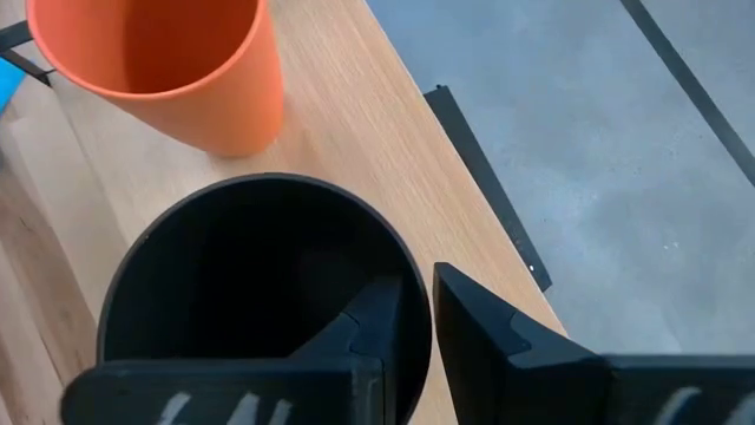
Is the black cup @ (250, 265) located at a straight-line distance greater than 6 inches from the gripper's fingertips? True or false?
False.
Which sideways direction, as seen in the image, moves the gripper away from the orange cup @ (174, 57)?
right
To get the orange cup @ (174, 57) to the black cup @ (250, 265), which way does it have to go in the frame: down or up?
down
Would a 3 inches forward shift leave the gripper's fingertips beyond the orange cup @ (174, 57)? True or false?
False.
